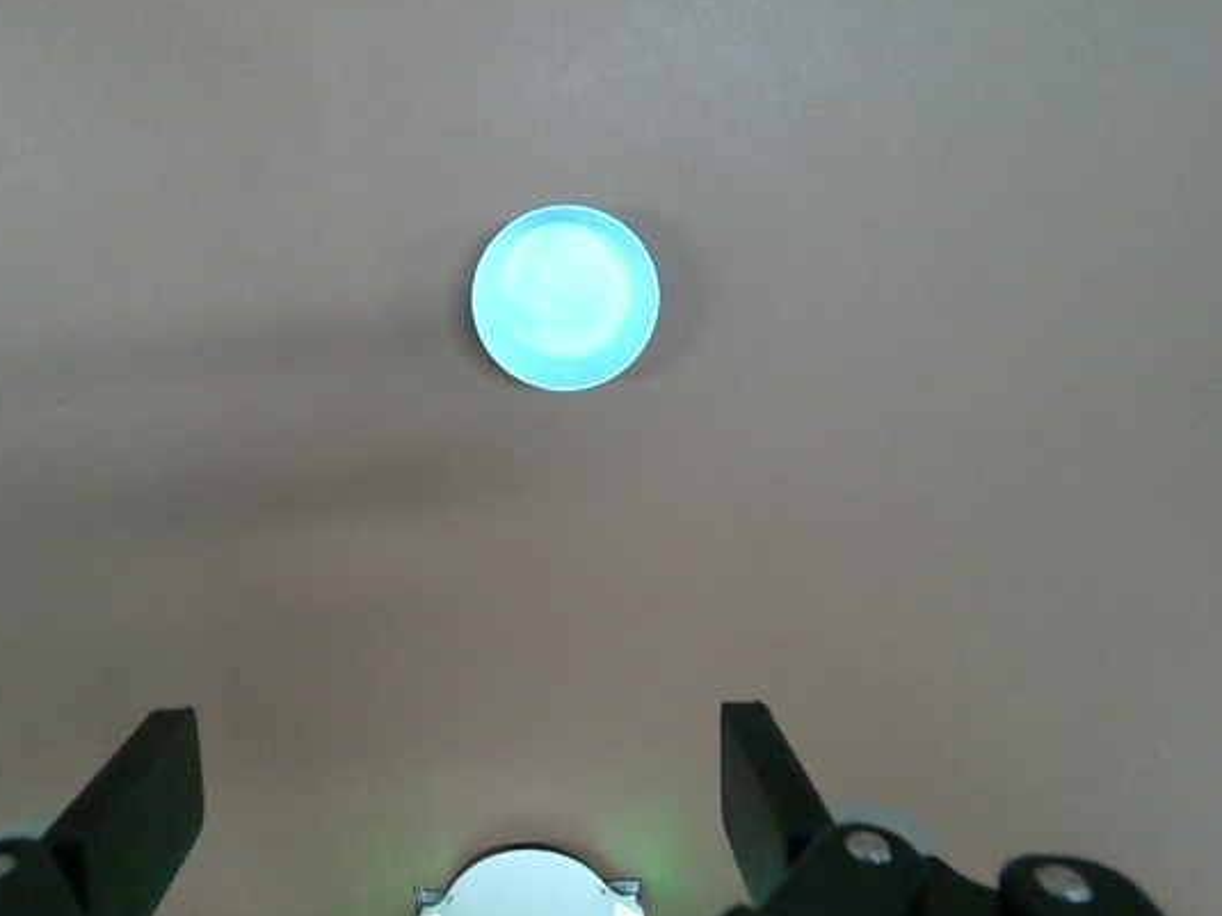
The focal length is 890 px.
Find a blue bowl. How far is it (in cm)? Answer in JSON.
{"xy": [567, 291], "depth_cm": 60.2}
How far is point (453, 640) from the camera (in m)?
0.677
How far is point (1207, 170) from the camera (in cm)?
57.0
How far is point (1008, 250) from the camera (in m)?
0.588
